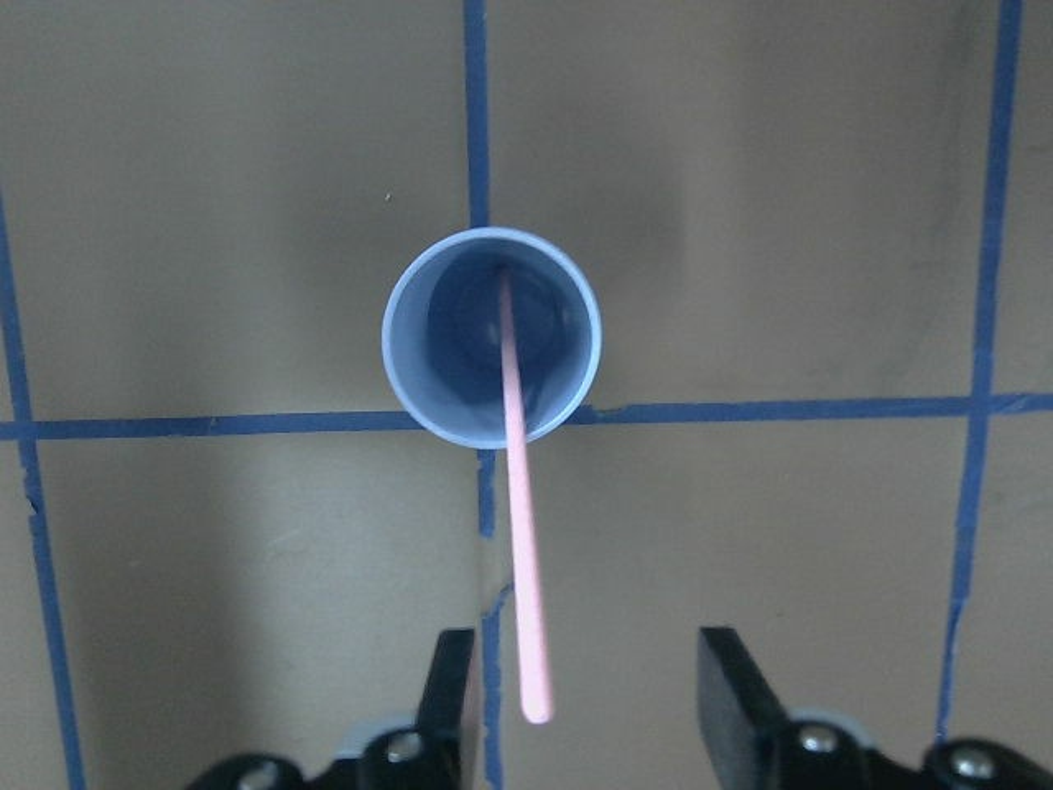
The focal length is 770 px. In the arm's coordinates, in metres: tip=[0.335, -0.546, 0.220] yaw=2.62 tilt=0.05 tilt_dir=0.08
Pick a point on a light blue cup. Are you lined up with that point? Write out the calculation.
Light blue cup: pixel (440, 341)
Spot straight below the gripper: (573, 445)
Gap right in the picture ≈ -0.060 m
Gap up in the picture ≈ 0.057 m
Picture right, in the arm's axes = (cos(yaw), sin(yaw)) = (cos(2.62), sin(2.62)) = (-0.867, 0.498)
Picture up, in the arm's axes = (-sin(yaw), cos(yaw)) = (-0.498, -0.867)
Move = gap right × picture right + gap up × picture up = -0.060 × (-0.867, 0.498) + 0.057 × (-0.498, -0.867) = (0.024, -0.079) m
Goal = tip + move = (0.335, -0.546) + (0.024, -0.079) = (0.359, -0.625) m
Length of the move = √(0.024² + (-0.079)²) = 0.083 m
Lined up (within 0.02 m)? 0.083 ≥ 0.02, so no
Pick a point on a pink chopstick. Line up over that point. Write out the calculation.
Pink chopstick: pixel (535, 678)
Spot straight below the gripper: (573, 445)
Gap right in the picture ≈ -0.013 m
Gap up in the picture ≈ -0.022 m
Picture right, in the arm's axes = (cos(yaw), sin(yaw)) = (cos(2.62), sin(2.62)) = (-0.867, 0.498)
Picture up, in the arm's axes = (-sin(yaw), cos(yaw)) = (-0.498, -0.867)
Move = gap right × picture right + gap up × picture up = -0.013 × (-0.867, 0.498) + (-0.022) × (-0.498, -0.867) = (0.022, 0.013) m
Goal = tip + move = (0.335, -0.546) + (0.022, 0.013) = (0.357, -0.533) m
Length of the move = √(0.022² + 0.013²) = 0.026 m
Lined up already (within 0.02 m)? 0.026 ≥ 0.02, so no
